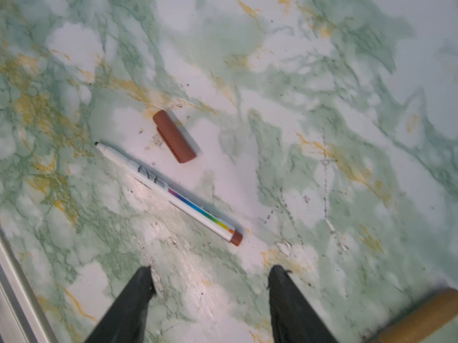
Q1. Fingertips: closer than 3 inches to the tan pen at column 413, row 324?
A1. nope

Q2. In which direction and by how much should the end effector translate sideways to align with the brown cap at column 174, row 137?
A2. 2.2 centimeters left.

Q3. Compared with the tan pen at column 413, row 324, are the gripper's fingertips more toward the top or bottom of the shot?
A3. The gripper's fingertips are nearer the top of the shot than the tan pen at column 413, row 324.

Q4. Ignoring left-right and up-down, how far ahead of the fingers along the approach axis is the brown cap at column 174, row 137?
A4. The brown cap at column 174, row 137 is 9.8 centimeters ahead.

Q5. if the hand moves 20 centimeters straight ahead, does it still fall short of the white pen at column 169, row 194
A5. nope

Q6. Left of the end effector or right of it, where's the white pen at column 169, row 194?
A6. Left for the white pen at column 169, row 194.

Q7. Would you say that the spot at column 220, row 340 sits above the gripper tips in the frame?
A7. Nope.

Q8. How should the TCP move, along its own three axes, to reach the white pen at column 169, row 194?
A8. The gripper should go 2.7 centimeters left, 2.3 centimeters down and 7.9 centimeters forward.

